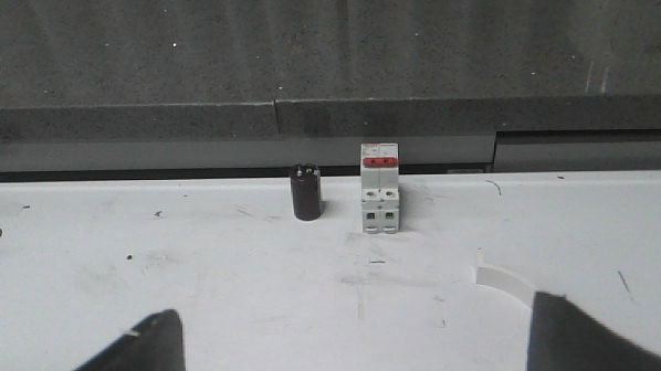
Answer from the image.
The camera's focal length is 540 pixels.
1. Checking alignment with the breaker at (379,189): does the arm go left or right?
right
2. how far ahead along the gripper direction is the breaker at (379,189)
14.9in
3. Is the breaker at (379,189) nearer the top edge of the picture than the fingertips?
yes
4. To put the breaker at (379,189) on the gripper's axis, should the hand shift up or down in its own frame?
down
